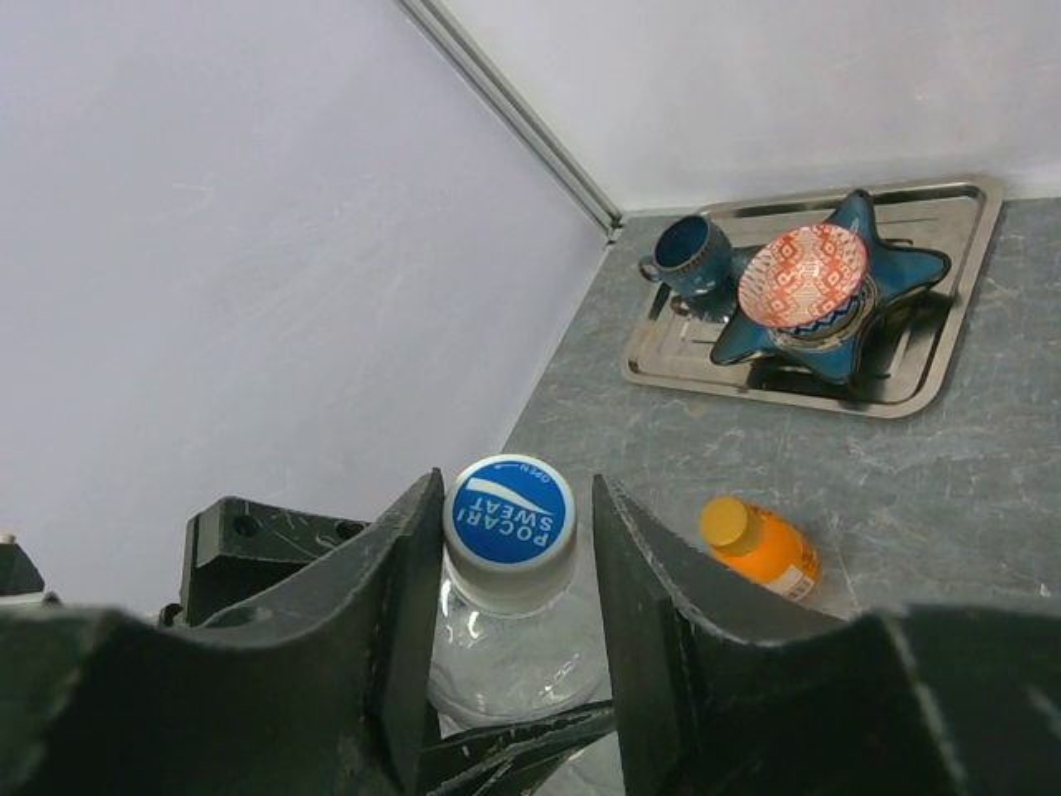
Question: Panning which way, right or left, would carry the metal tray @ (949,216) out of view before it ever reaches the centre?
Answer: left

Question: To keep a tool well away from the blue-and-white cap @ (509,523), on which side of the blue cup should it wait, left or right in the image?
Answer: right

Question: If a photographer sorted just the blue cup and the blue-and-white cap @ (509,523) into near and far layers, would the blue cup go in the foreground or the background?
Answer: the background

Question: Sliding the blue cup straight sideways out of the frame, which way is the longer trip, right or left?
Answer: left

